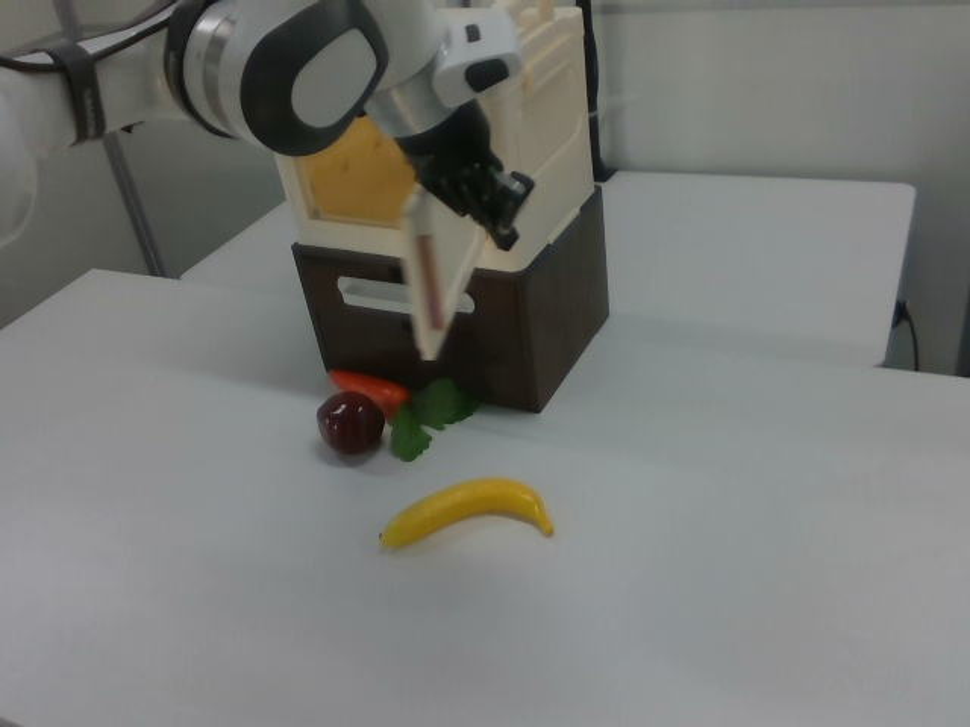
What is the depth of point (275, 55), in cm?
58.4
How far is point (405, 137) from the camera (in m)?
0.733
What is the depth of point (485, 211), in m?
0.806
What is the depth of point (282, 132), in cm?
60.8
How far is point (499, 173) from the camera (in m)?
0.767
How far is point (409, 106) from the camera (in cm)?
68.7
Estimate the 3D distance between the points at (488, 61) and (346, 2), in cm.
12.2
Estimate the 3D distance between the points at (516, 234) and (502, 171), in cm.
9.5
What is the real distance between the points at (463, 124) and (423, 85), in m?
0.058
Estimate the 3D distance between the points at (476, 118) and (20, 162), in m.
0.351
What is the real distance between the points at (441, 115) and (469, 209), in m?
0.131
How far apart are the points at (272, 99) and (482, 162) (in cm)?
21.1
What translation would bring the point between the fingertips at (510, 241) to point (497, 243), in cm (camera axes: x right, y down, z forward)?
-1.2, 0.3, -1.0
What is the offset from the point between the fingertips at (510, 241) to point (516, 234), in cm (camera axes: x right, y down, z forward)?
0.5, -0.5, -1.7
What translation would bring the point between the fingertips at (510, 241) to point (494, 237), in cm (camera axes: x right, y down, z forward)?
-1.5, -0.2, -1.7
